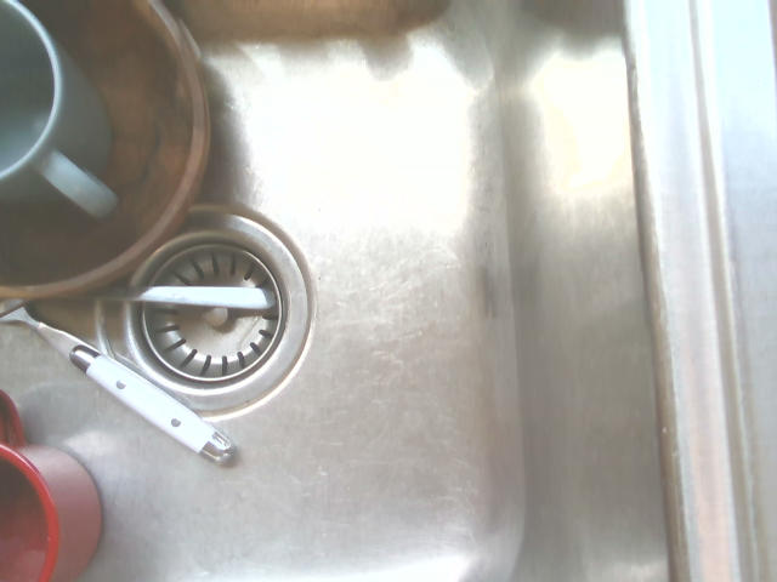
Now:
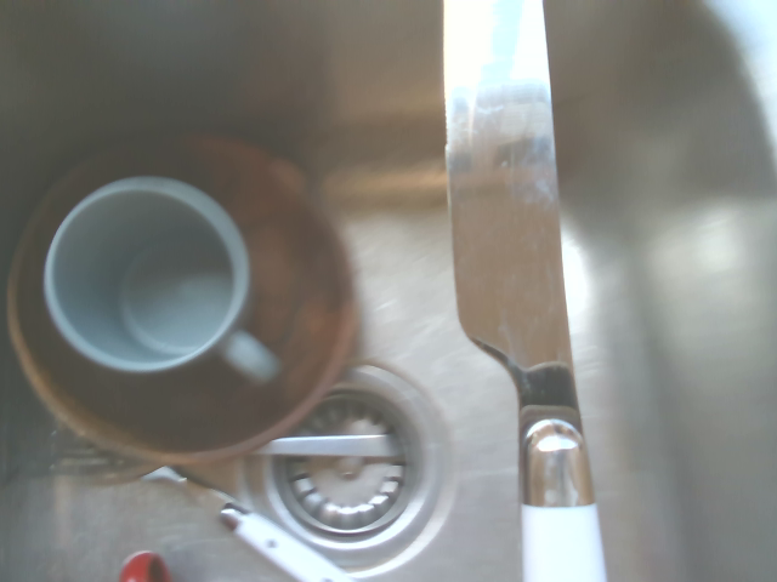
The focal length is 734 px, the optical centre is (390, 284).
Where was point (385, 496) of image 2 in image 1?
[251, 347]
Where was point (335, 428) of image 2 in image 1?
[206, 280]
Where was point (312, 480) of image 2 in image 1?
[181, 332]
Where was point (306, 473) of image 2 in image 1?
[175, 325]
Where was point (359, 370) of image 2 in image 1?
[227, 218]
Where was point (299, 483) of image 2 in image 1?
[167, 334]
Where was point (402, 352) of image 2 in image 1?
[268, 200]
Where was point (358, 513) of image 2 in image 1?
[222, 363]
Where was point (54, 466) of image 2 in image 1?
out of view
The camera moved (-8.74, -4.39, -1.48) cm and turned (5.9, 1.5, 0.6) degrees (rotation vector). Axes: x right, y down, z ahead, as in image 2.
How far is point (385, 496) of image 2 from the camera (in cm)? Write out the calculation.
In image 1: (251, 347)
Lens distortion: small
Without the rotation = (251, 347) rotated by (-5.9, -1.5, -0.6) degrees = (230, 426)
Parallax in x = 230 - 385 = -155 px
Pixels from centre = 230 - 390 = -160 px
Depth = (focal length × move right - pixels from centre × move ahead) / parallax = (734 × (-8.74) - (-160) × (-1.48)) / (-155) = (-6415.16 - 236.8) / (-155) = -6651.96 / (-155) = 42.9 cm
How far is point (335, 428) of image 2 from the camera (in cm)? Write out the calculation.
In image 1: (206, 280)
Lens distortion: small
Without the rotation = (206, 280) rotated by (-5.9, -1.5, -0.6) degrees = (185, 358)
Parallax in x = 185 - 335 = -150 px
Pixels from centre = 185 - 390 = -205 px
Depth = (focal length × move right - pixels from centre × move ahead) / parallax = (734 × (-8.74) - (-205) × (-1.48)) / (-150) = (-6415.16 - 303.4) / (-150) = -6718.56 / (-150) = 44.8 cm
